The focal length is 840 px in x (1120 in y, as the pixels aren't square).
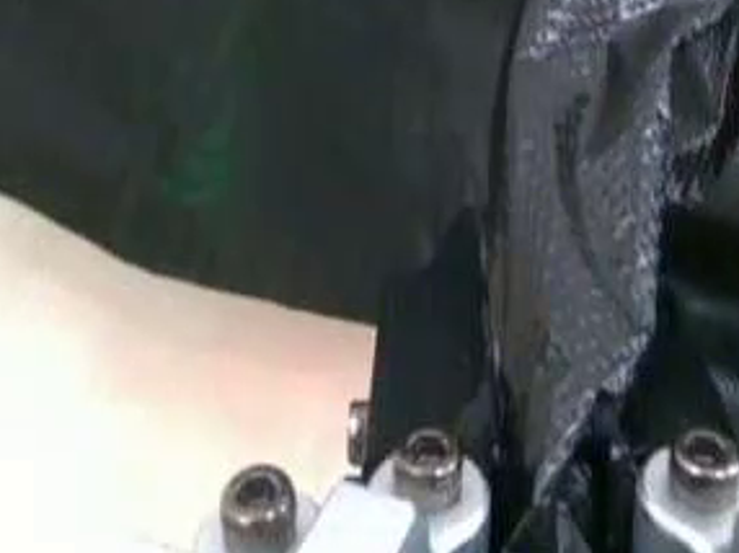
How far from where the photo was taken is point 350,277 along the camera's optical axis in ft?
1.019

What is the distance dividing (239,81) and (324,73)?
27mm

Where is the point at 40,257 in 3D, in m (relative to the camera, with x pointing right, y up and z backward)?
(-0.122, 0.005, -0.328)

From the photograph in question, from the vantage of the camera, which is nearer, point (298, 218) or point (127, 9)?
point (127, 9)

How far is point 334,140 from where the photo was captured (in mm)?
284

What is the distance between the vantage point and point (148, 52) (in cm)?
25.6

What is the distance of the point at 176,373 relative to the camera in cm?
37.0

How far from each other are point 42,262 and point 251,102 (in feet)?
0.365

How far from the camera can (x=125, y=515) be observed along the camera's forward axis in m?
0.400

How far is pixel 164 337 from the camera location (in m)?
0.360

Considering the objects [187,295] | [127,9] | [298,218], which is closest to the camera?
[127,9]

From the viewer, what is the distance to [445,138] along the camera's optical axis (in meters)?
0.299

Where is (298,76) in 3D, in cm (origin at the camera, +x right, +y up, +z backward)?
(-2.1, 4.8, -27.0)

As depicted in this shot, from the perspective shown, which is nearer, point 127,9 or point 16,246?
point 127,9

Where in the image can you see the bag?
(590, 282)

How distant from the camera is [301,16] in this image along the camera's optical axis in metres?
0.262

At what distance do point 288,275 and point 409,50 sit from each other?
73 millimetres

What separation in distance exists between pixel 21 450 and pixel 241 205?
152 millimetres
